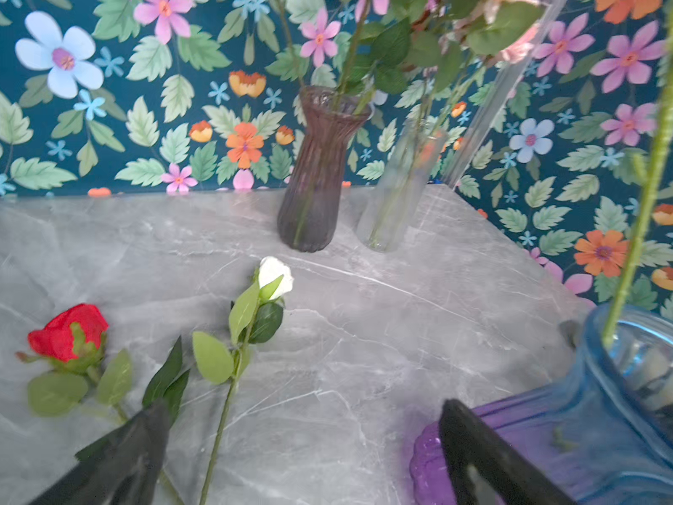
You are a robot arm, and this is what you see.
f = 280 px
Operator: How far does the camera sit from pixel (354, 327)?
Options: 33.0 inches | 15.5 inches
Robot: 15.5 inches
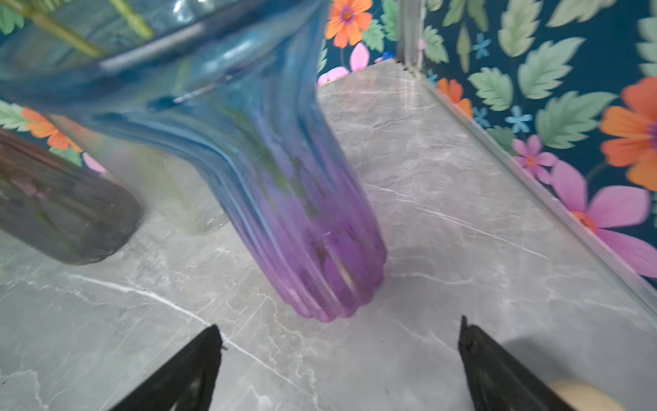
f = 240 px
Operator: How far does the camera sit from pixel (482, 34)?
Options: 11.7 inches | 24.1 inches
Robot: 11.7 inches
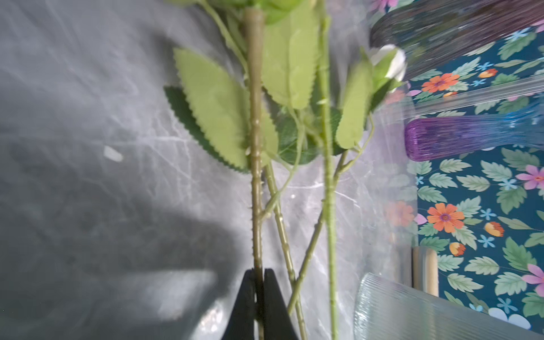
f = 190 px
Operator: How far does the camera sit from pixel (140, 27)?
Options: 2.9 inches | 5.5 inches
Robot: 2.9 inches
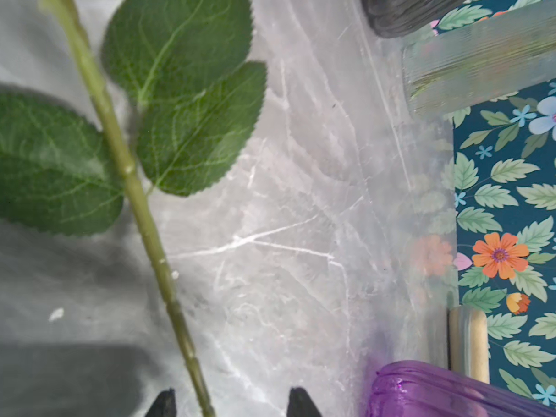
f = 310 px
Operator: How far does the camera sit from pixel (40, 235)?
Options: 0.3 inches | 0.7 inches | 1.4 inches | 2.8 inches
Robot: 2.8 inches
